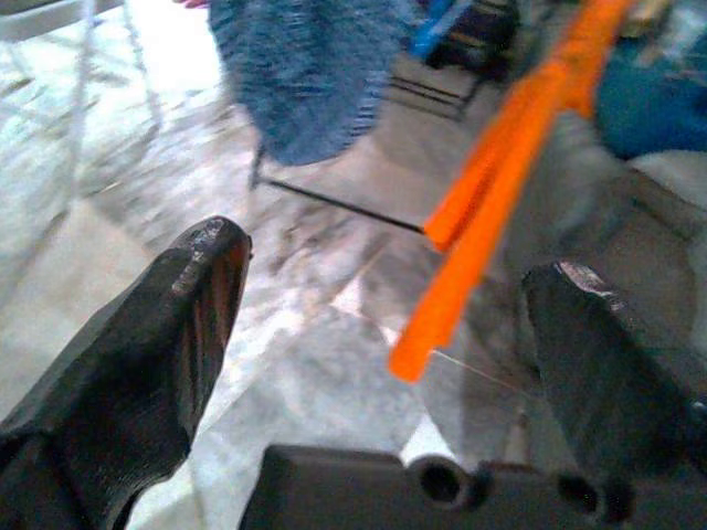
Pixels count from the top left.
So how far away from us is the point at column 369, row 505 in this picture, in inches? Around 1.8 in
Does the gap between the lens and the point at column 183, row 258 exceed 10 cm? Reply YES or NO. NO
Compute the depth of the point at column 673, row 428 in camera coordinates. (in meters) Around 0.061 m
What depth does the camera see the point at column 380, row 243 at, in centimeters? Around 113.6 cm
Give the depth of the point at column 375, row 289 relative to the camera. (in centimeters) Around 103.9 cm
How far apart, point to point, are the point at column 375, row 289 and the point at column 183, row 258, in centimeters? Around 96.8 cm
